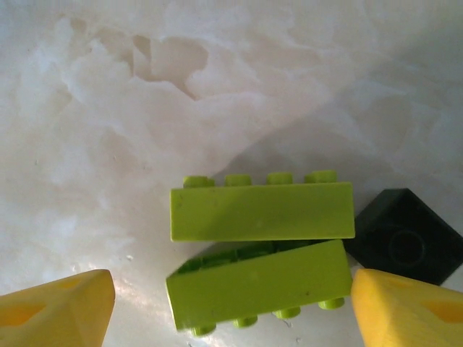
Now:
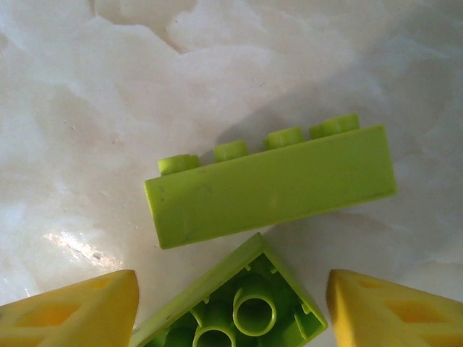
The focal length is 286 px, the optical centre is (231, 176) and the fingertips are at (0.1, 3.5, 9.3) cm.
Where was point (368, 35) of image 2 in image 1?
[339, 79]
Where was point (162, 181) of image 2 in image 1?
[180, 191]
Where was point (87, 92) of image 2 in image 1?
[126, 131]
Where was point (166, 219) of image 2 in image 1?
[180, 220]
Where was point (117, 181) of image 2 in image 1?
[145, 198]
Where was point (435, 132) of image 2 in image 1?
[401, 153]
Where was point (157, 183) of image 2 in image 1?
[179, 192]
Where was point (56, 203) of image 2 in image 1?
[99, 216]
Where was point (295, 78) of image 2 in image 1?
[283, 114]
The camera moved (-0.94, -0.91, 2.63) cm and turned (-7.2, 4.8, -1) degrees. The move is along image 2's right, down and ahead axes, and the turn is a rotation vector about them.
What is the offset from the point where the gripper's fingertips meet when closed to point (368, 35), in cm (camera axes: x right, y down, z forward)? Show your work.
Same point in image 1: (339, 79)
Lens distortion: small
Corrected for the turn = (339, 79) rotated by (7.2, -4.8, 1) degrees = (319, 42)
Parallax in x = 319 - 368 = -49 px
Pixels from centre = 319 - 231 = 88 px
Depth = (focal length * move right - pixels from centre * move ahead) / parallax = (286 * (-0.94) - 88 * 2.63) / (-49) = (-268.84 - 231.44) / (-49) = -500.28 / (-49) = 10.2 cm
Right of the camera = (x - centre x) * depth / focal length = (368 - 231) * 10.2 / 286 = 4.9 cm
Down from the camera = (y - centre y) * depth / focal length = (35 - 176) * 10.2 / 286 = -5.0 cm
From the fingertips = (right, down, depth) - fingertips = (4.9, -5.0, 10.2) - (0.1, 3.5, 9.3) = (4.8, -8.5, 0.9) cm
Would the fingertips close on that exact spot? no
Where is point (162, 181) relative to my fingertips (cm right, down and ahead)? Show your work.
Same point in image 1: (180, 191)
Lens distortion: small
Corrected for the turn = (180, 191) rotated by (7.2, -4.8, 1) degrees = (155, 154)
Parallax in y = 154 - 181 = -27 px
Pixels from centre = 154 - 176 = -22 px
Depth = (focal length * move down - pixels from centre * move ahead) / parallax = (286 * (-0.91) - (-22) * 2.63) / (-27) = (-260.26 - (-57.86)) / (-27) = -202.4 / (-27) = 7.5 cm
Right of the camera = (x - centre x) * depth / focal length = (162 - 231) * 7.5 / 286 = -1.8 cm
Down from the camera = (y - centre y) * depth / focal length = (181 - 176) * 7.5 / 286 = 0.1 cm
From the fingertips = (right, down, depth) - fingertips = (-1.8, 0.1, 7.5) - (0.1, 3.5, 9.3) = (-1.9, -3.4, -1.8) cm
Would the fingertips close on that exact spot? no
